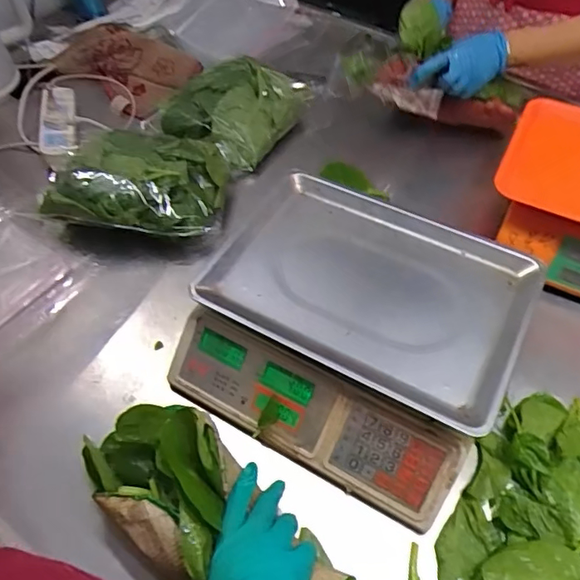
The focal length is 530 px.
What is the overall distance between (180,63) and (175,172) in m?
0.383

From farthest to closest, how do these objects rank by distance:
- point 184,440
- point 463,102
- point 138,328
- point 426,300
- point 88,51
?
point 88,51
point 463,102
point 138,328
point 426,300
point 184,440

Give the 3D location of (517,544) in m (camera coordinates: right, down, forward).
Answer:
(0.224, 0.251, 0.520)

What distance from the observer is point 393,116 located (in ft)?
2.939

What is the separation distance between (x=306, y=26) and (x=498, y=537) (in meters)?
1.038

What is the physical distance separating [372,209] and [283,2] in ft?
2.708

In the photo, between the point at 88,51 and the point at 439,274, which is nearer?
the point at 439,274

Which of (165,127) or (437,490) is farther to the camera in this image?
(165,127)

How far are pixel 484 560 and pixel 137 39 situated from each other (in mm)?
1008

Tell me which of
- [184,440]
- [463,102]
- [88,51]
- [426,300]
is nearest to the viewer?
[184,440]

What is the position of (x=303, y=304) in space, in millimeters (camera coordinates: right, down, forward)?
(16, 16, 599)

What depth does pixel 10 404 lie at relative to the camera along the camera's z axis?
0.647 metres

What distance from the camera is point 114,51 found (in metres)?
1.005

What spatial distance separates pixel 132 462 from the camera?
53.1 cm

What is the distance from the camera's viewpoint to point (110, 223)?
28.58 inches

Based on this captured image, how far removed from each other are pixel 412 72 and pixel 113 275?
0.559 metres

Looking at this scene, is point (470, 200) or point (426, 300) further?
point (470, 200)

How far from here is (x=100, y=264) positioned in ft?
2.484

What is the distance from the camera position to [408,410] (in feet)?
1.717

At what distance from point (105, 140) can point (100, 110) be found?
7.97 inches

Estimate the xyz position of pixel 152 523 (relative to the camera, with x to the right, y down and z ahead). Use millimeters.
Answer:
(-125, 213, 480)

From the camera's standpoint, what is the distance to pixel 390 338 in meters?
0.571

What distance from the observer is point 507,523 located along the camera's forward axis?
53.4 cm
